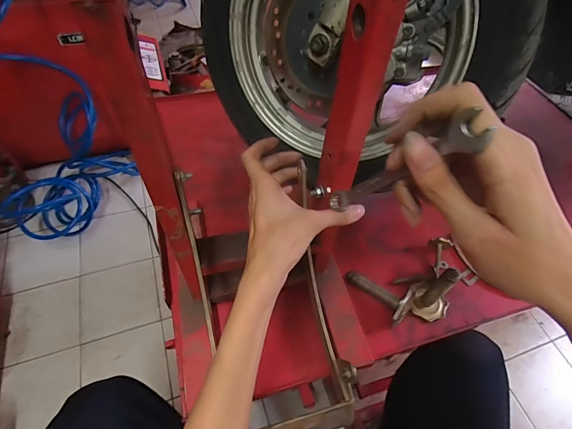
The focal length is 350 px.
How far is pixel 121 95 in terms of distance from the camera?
204 millimetres

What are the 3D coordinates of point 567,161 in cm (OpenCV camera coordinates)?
(60.5, -11.4, 73.6)

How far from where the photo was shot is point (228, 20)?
19.90 inches

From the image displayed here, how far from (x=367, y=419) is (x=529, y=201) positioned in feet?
2.760

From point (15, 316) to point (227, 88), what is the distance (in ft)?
2.869

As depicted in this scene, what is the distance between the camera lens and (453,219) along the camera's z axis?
7.19 inches

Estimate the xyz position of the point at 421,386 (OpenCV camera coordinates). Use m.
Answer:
(0.195, 0.247, 0.496)

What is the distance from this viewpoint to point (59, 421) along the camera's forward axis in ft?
1.381

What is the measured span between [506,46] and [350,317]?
36.3cm

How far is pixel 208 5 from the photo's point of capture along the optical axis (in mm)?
502

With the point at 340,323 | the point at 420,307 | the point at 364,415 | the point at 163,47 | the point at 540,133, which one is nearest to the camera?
the point at 340,323

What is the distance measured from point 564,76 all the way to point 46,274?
1.348 meters

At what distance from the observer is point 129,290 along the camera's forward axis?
0.951 meters

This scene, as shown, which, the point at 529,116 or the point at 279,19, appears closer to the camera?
the point at 279,19

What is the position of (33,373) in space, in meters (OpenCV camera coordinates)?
(-0.587, 0.369, 0.818)

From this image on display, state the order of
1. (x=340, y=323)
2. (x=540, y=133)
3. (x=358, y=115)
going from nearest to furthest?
(x=358, y=115)
(x=340, y=323)
(x=540, y=133)

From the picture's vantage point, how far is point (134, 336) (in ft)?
2.957

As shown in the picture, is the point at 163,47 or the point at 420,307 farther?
the point at 163,47

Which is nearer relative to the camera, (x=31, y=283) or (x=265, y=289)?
(x=265, y=289)

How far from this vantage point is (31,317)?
944 mm

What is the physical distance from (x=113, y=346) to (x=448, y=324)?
79.3 cm

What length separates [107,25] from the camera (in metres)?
0.176

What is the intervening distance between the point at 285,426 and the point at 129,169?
3.466 feet
